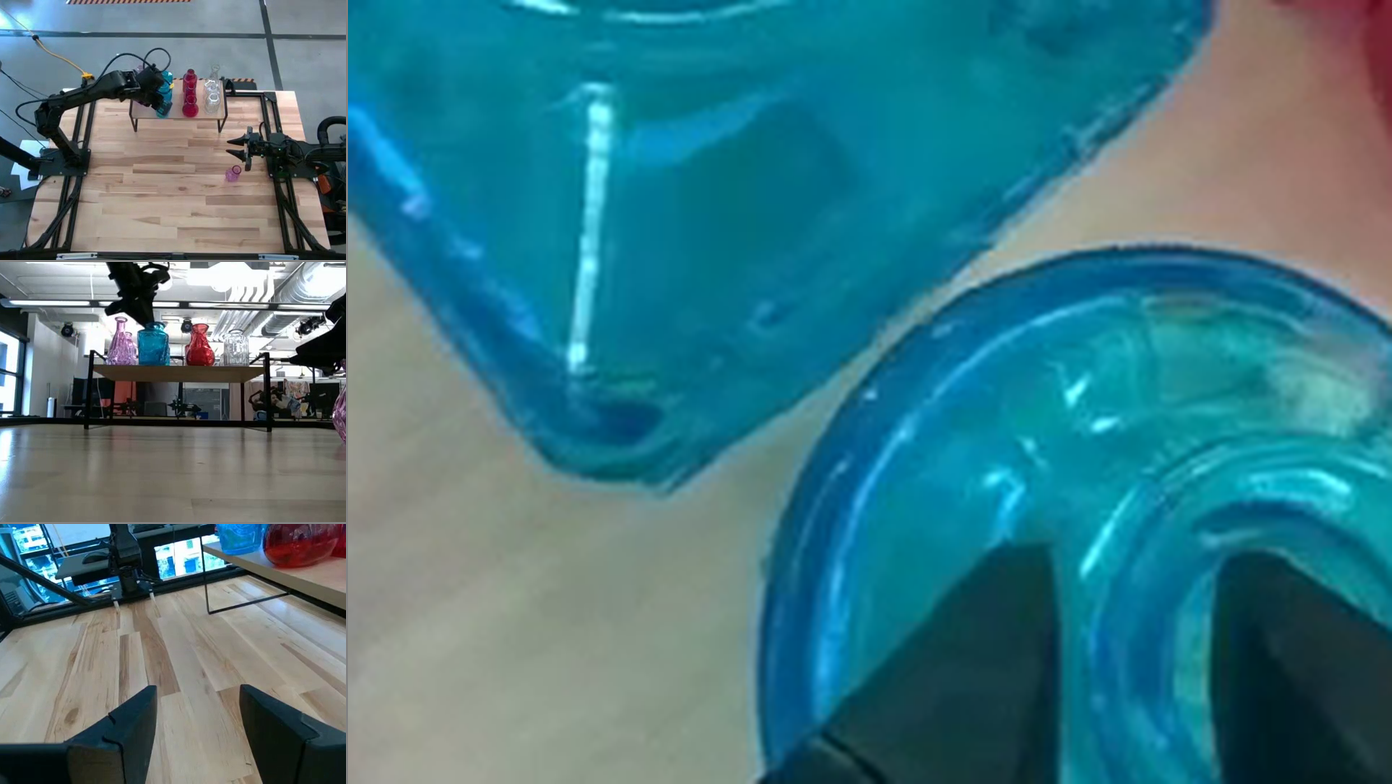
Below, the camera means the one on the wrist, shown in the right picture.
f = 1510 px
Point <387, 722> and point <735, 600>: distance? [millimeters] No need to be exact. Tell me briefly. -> Close to 77 millimetres.
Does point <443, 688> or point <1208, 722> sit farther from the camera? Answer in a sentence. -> My answer is point <443, 688>.
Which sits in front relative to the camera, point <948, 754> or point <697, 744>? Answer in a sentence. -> Point <948, 754> is closer to the camera.
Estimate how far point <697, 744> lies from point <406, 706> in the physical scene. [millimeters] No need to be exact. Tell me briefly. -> ~63 millimetres
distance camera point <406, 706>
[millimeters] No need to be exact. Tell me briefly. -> Around 335 millimetres.
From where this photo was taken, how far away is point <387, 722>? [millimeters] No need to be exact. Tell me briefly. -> 334 millimetres, roughly.
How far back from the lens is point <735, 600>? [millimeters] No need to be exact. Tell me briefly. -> Looks like 343 millimetres.
